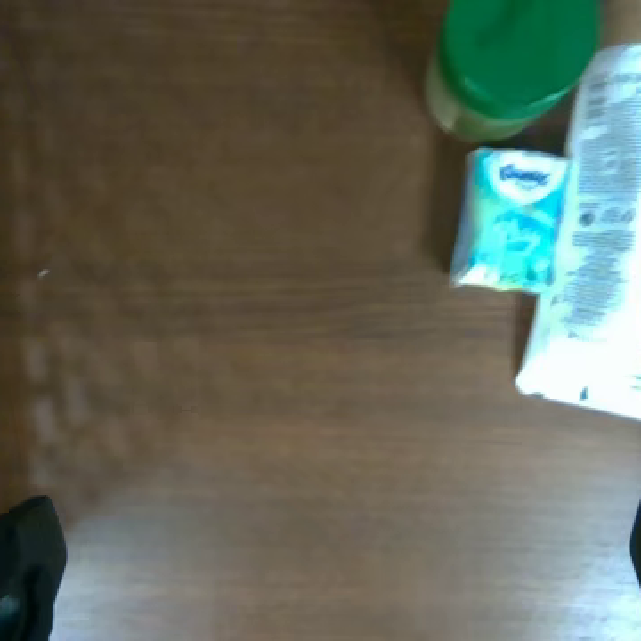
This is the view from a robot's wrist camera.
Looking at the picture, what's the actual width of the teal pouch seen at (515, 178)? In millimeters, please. Maybe 51 mm.
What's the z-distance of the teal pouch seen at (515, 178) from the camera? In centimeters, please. 30.4 cm or so.
